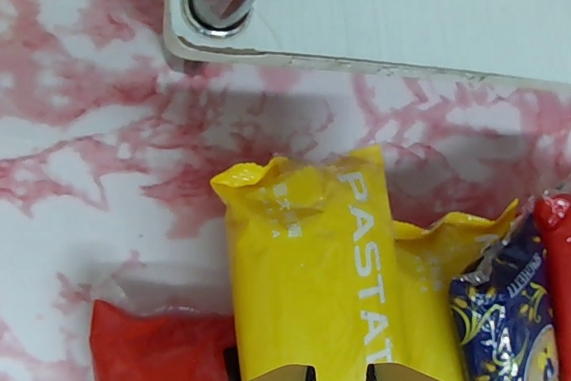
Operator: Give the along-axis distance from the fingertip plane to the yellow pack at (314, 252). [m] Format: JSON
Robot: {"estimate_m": 0.100}
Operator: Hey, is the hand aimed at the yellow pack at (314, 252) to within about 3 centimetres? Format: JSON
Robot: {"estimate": false}
